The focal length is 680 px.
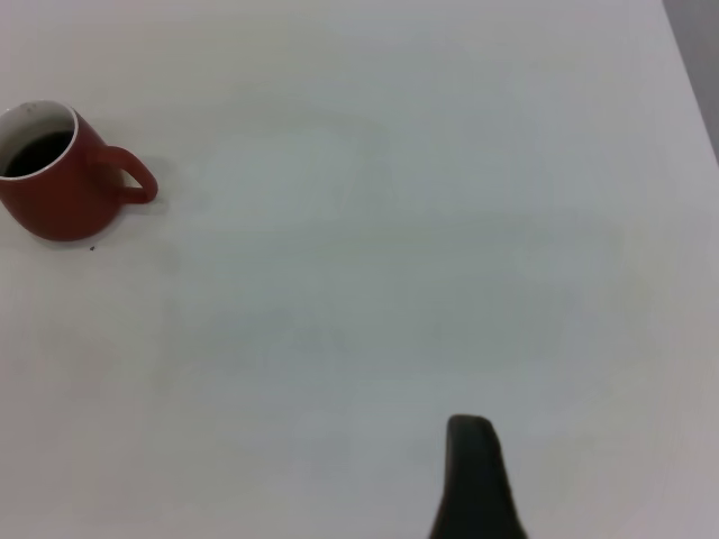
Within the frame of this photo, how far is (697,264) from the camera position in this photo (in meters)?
0.545

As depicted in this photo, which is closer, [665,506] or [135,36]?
[665,506]

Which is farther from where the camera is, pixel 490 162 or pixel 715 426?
pixel 490 162

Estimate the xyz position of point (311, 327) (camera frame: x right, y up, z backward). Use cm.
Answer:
(-3.3, -4.1, -53.4)

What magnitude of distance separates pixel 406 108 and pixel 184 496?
391mm

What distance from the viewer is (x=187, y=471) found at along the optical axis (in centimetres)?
48.2

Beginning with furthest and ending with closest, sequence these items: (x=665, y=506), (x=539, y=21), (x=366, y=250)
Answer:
(x=539, y=21)
(x=366, y=250)
(x=665, y=506)

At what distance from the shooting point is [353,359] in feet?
1.703

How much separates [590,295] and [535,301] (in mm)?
43

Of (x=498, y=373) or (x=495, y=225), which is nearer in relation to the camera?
(x=498, y=373)

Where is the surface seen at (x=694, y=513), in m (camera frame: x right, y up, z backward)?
(0.224, -0.157, -0.452)

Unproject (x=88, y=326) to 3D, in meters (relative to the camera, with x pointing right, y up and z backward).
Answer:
(-0.210, -0.040, -0.545)

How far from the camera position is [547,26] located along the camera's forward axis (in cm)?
68.9

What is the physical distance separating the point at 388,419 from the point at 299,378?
0.073 meters

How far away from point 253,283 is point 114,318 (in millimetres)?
113

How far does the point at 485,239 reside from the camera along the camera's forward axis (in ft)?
1.860

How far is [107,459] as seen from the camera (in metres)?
0.489

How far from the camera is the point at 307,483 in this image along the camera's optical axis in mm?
474

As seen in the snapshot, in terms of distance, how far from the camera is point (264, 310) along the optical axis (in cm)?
54.4

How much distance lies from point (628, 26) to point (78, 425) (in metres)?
0.619

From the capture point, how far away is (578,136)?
0.616 meters

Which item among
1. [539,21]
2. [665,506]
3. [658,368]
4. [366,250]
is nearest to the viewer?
[665,506]

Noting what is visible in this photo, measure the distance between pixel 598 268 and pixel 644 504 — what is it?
182mm
